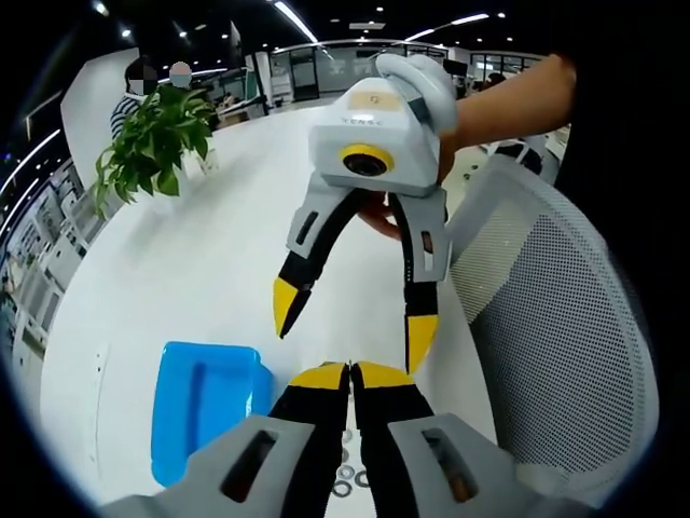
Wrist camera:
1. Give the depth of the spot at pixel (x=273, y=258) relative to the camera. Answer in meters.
0.325
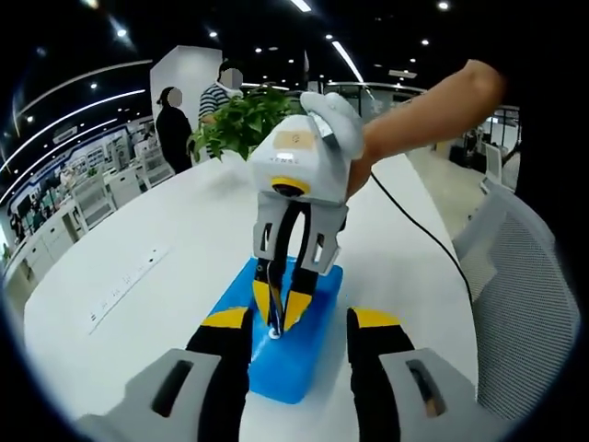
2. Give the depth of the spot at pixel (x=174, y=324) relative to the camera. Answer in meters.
0.208
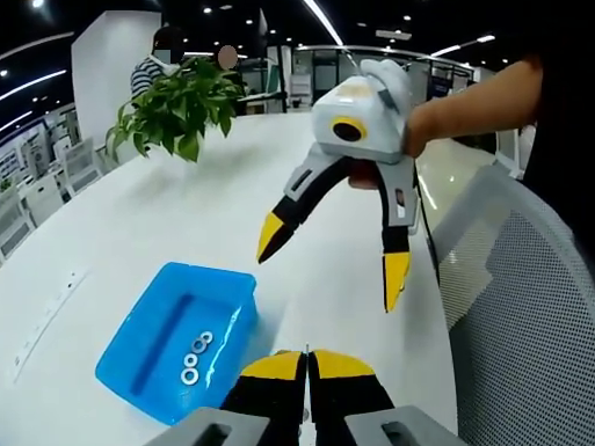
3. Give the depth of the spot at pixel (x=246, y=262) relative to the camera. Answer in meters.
0.339
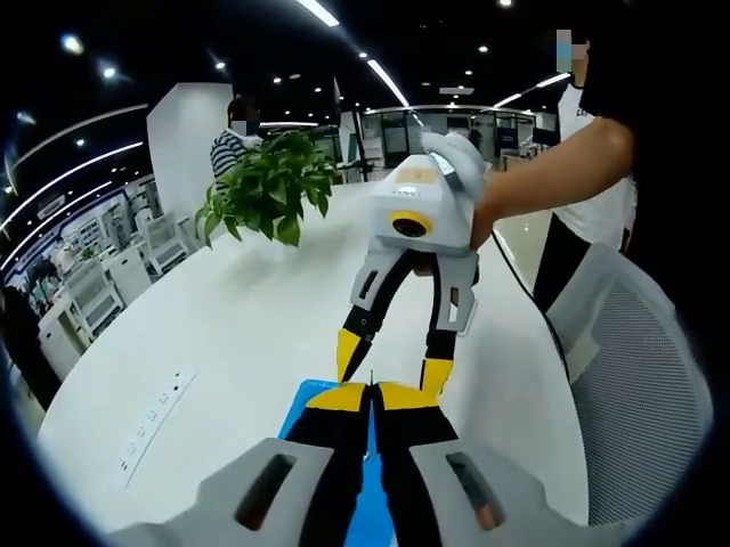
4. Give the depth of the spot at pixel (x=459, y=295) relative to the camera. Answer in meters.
0.174
